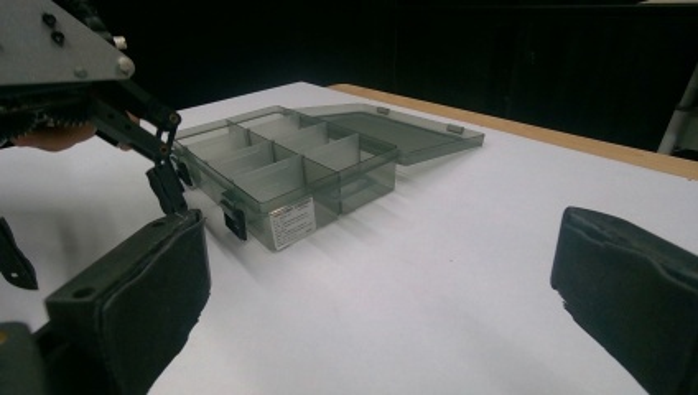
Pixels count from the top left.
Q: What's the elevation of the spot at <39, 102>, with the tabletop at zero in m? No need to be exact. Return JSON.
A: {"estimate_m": 0.11}
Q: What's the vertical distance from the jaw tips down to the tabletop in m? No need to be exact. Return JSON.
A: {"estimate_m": 0.09}
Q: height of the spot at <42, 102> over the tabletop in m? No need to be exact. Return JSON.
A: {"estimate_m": 0.11}
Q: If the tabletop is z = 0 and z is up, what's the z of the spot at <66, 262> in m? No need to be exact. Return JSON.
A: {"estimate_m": 0.00}
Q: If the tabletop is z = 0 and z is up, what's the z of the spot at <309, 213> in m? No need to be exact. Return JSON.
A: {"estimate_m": 0.02}
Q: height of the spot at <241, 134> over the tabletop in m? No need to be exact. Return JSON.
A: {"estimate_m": 0.03}
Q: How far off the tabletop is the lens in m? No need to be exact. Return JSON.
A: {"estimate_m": 0.16}
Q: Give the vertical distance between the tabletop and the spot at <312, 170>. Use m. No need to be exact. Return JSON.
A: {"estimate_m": 0.03}
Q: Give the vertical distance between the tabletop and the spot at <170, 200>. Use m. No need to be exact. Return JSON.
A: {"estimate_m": 0.04}
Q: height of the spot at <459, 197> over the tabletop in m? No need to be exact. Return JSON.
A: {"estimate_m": 0.00}
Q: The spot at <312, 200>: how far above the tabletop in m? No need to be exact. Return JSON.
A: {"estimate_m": 0.03}
